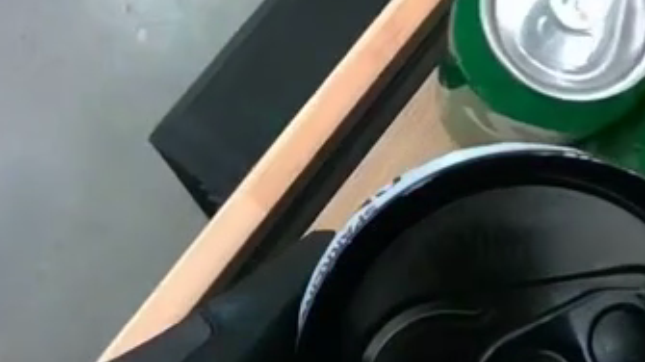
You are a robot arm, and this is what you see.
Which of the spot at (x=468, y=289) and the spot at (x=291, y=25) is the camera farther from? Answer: The spot at (x=291, y=25)
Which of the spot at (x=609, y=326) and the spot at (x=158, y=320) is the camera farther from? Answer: The spot at (x=158, y=320)
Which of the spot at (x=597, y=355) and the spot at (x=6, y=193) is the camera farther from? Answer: The spot at (x=6, y=193)
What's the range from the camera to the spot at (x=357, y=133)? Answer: 304 mm
